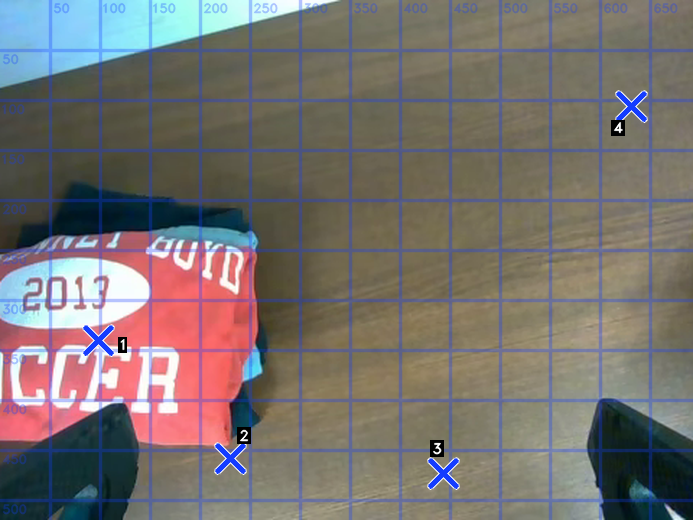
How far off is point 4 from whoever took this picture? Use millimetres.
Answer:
519 millimetres
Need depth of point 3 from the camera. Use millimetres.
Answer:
435 millimetres
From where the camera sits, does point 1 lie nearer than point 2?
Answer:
yes
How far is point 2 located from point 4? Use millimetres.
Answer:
578 millimetres
